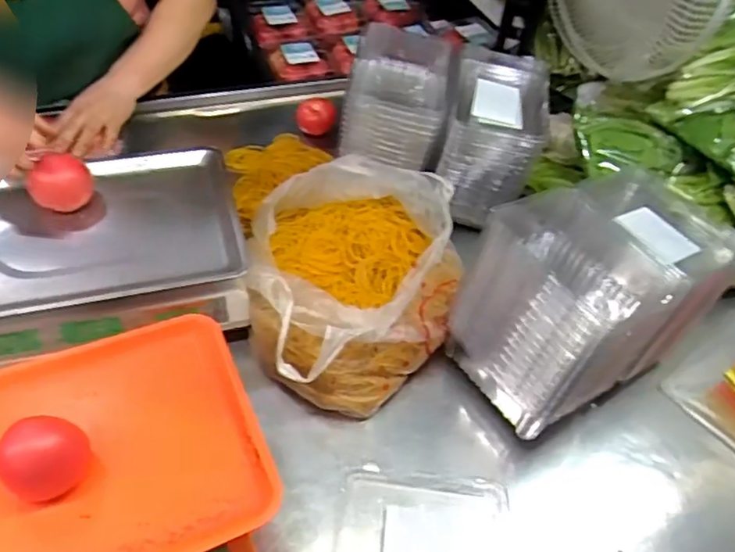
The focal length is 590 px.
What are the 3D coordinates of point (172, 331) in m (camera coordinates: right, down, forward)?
(-0.196, 0.055, 0.598)

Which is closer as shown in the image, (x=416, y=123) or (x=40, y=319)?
(x=40, y=319)

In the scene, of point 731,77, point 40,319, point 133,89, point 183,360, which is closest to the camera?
point 183,360

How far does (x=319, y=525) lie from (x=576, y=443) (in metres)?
0.31

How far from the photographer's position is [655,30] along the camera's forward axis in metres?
0.85

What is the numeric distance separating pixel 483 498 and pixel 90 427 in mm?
388

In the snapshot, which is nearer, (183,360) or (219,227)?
(183,360)

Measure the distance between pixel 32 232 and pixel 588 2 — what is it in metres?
0.88

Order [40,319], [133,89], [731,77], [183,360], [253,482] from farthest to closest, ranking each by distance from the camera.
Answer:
[133,89], [731,77], [40,319], [183,360], [253,482]

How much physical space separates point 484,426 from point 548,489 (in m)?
0.10

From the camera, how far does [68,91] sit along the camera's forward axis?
906 mm

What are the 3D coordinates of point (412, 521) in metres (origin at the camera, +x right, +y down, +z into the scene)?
(0.045, 0.249, 0.603)

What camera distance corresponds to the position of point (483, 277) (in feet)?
2.07

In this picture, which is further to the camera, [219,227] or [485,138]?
[485,138]

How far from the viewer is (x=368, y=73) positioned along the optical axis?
0.78m

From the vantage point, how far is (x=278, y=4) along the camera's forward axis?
4.323 ft

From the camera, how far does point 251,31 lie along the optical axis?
4.152 ft

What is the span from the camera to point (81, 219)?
724 mm

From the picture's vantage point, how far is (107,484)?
0.50m

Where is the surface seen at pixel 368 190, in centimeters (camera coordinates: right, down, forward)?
(0.1, -11.1, 77.5)

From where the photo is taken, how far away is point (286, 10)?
129.7cm

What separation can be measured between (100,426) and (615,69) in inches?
34.69

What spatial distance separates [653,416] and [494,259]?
28.1cm
